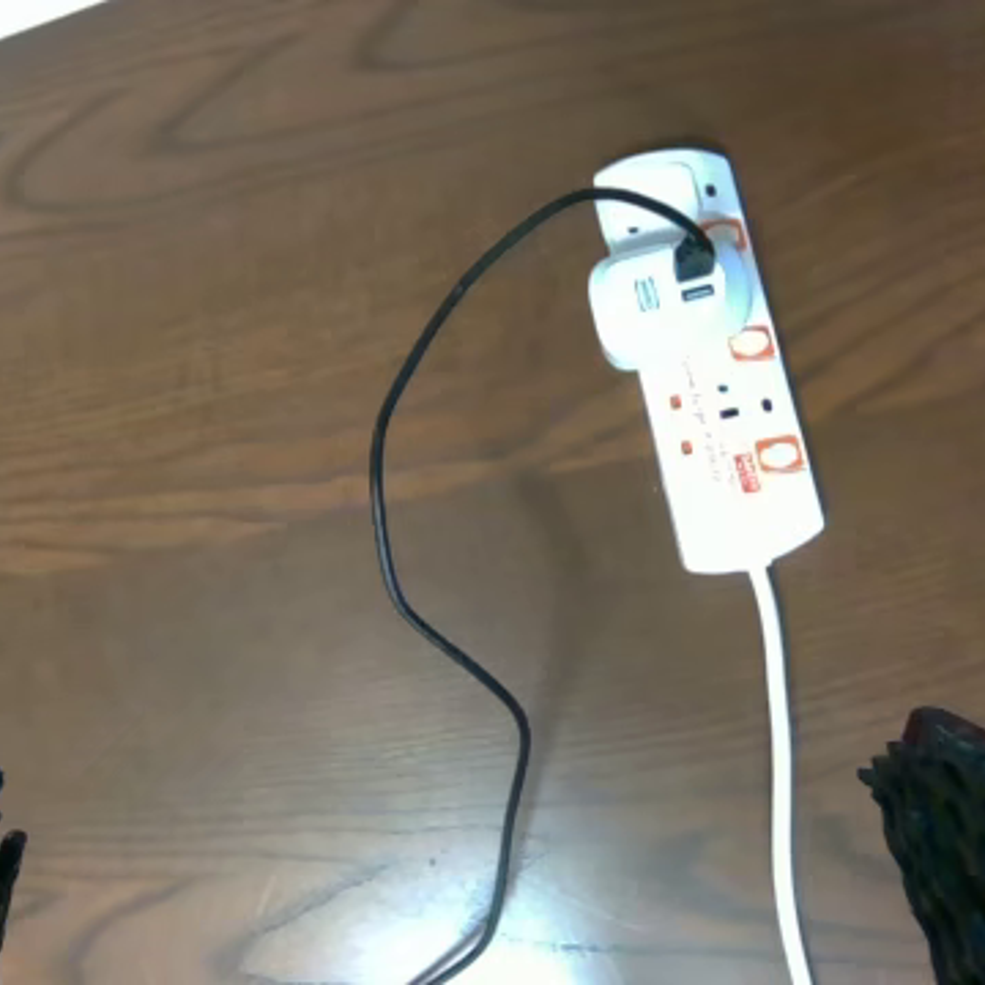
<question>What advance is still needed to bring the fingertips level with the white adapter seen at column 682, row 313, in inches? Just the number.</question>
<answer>12.5</answer>
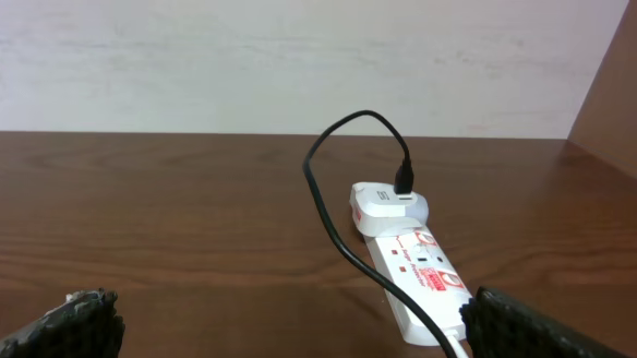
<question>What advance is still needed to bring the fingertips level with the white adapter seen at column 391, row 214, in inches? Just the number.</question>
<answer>8.8</answer>
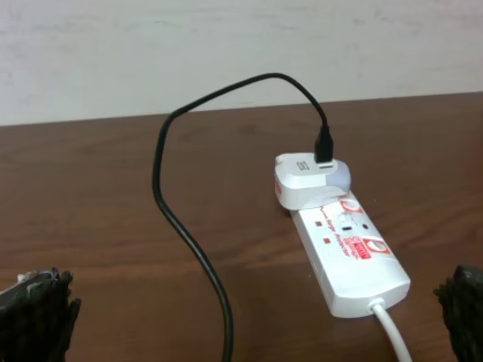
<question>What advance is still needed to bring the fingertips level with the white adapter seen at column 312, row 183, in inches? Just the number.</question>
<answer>9.1</answer>
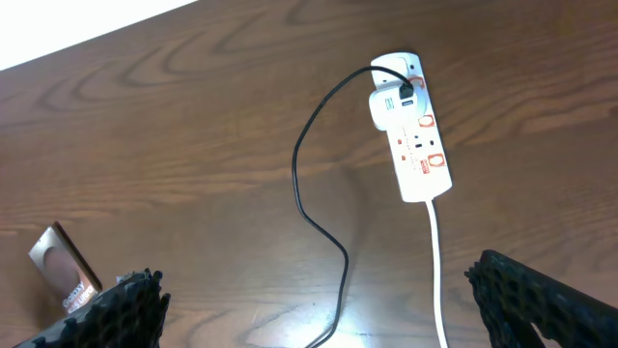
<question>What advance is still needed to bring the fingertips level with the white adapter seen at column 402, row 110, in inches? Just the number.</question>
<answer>12.5</answer>
